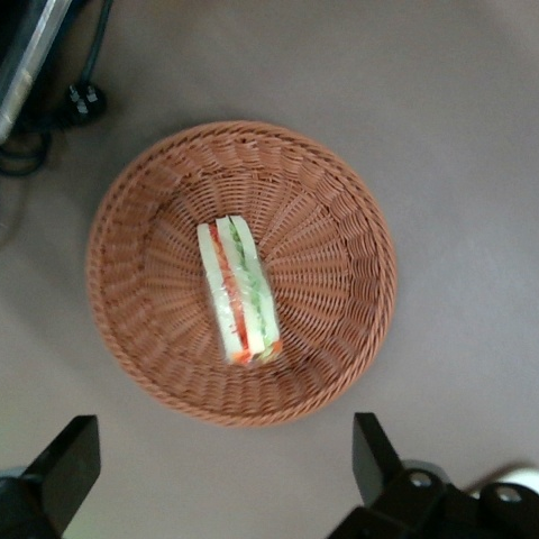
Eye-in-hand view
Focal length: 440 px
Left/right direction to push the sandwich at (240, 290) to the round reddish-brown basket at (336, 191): right.
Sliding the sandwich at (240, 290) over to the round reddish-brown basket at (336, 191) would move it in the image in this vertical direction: up.
